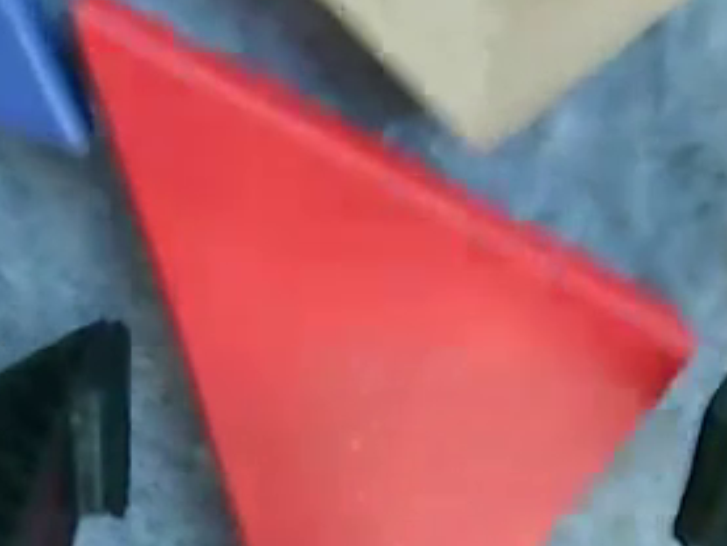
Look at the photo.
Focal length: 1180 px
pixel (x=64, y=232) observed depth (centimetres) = 11.4
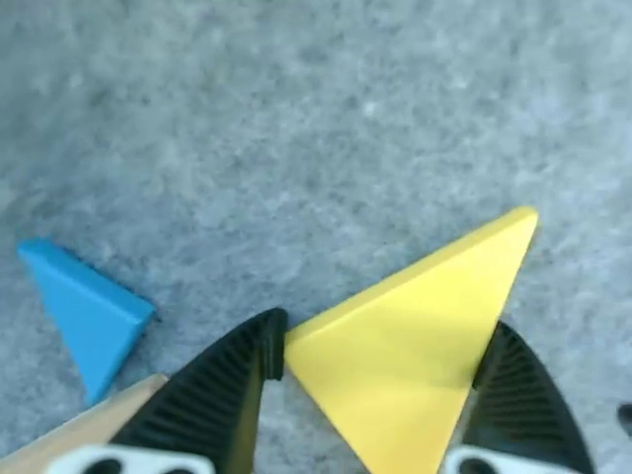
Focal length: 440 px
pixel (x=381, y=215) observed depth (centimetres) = 10.6
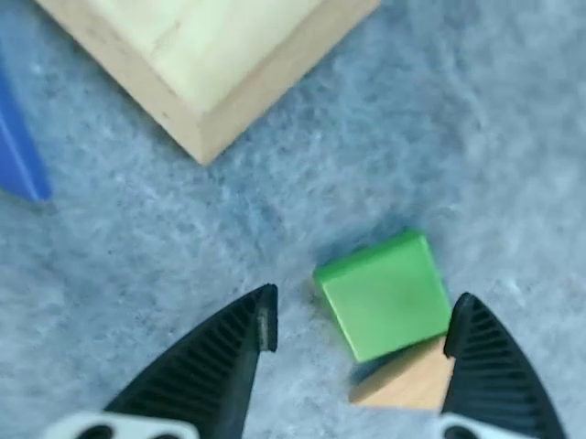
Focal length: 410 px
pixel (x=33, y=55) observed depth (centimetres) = 11.0
